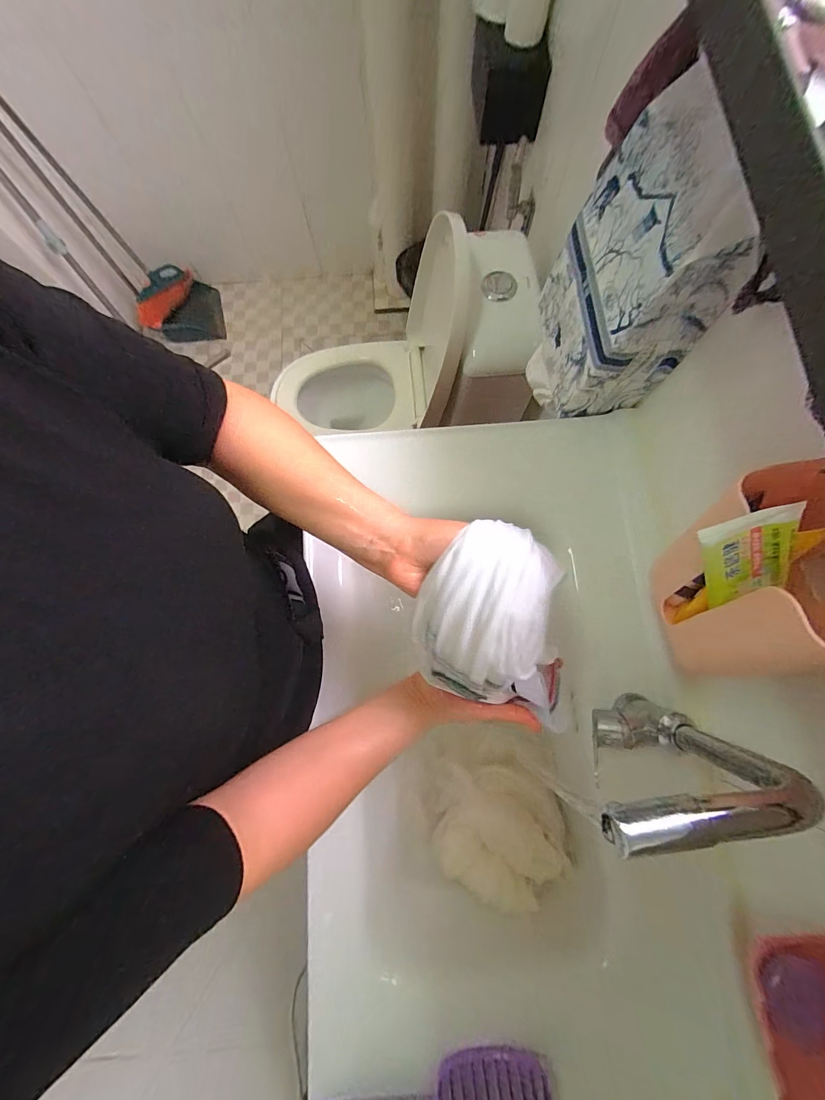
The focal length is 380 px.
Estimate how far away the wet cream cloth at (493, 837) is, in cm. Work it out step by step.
Opposite edges: (501, 762), (502, 911)
Actual size ≈ 19.6 cm
Apparent size = √((502 − 501)² + (911 − 762)²) = 149 px
Distance from the camera = focal length × actual size ÷ apparent size = 380 × 19.6 ÷ 149 = 50.0 cm
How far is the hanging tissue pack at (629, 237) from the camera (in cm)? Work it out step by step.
Opposite edges: (708, 72), (545, 412)
Actual size ≈ 46.5 cm
Apparent size = √((708 − 545)² + (412 − 72)²) = 377 px
Distance from the camera = focal length × actual size ÷ apparent size = 380 × 46.5 ÷ 377 = 46.9 cm
